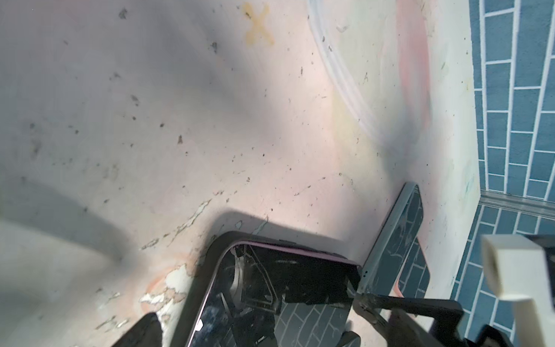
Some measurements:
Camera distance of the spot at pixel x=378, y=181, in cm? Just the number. 25.9
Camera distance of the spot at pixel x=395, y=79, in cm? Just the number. 25.1
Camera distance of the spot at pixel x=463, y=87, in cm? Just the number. 43.4
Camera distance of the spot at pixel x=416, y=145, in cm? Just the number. 31.8
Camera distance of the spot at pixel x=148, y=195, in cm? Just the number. 10.6
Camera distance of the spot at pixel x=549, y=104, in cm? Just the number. 47.8
